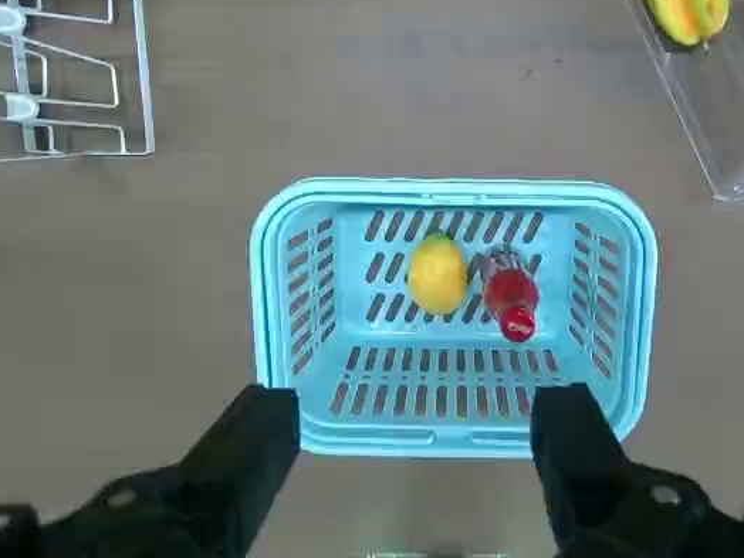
need width of the blue basket
In centimetres, please. Leave out the unit.
Answer:
32.3
Please report the distance between the lens and the red drink bottle. In centimetres, please. Leave out the unit.
Answer:
46.4
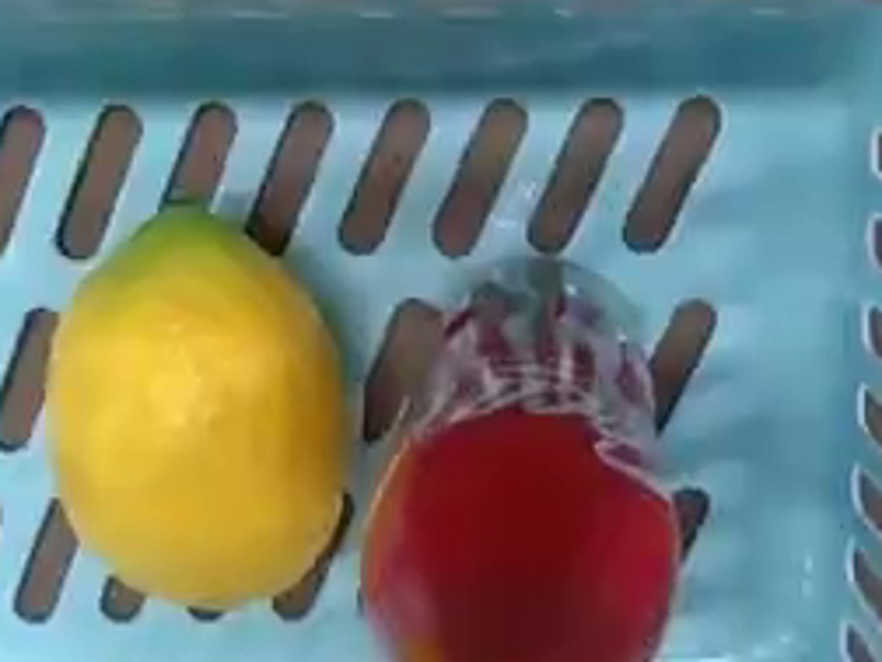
need width of the yellow fruit
In centimetres, please. Leave out the unit.
Answer:
6.1
Please report the distance between the lens and the red drink bottle. In centimetres, please. Leave out the unit.
Answer:
18.8
